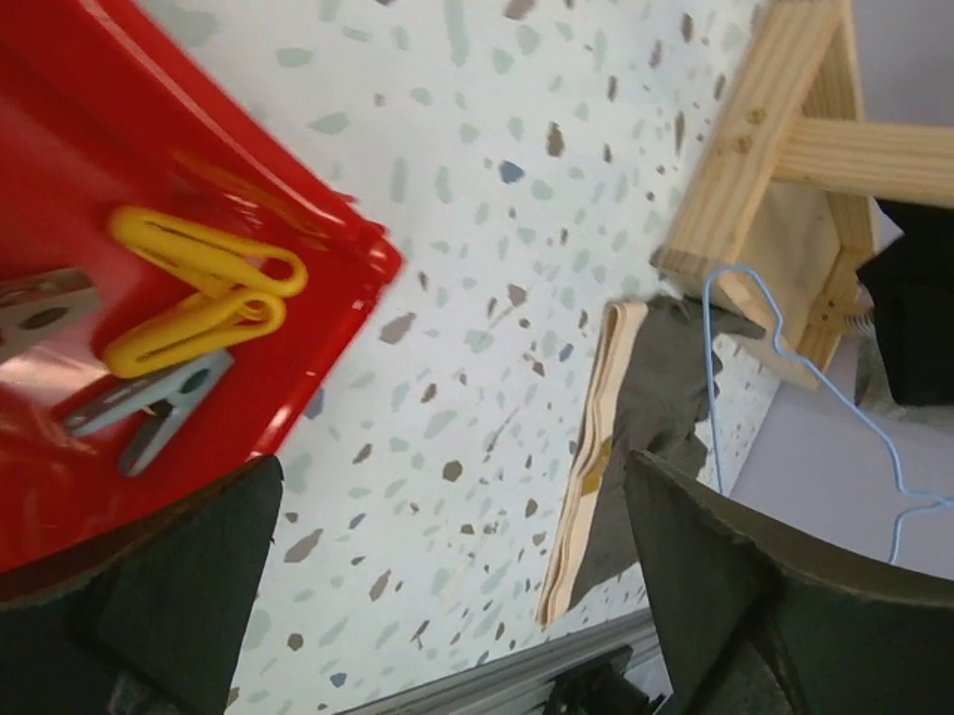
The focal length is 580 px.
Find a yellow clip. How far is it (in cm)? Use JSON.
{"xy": [200, 326], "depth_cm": 19.0}
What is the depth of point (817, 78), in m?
0.513
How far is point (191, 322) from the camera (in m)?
0.188
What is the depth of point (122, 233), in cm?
17.2
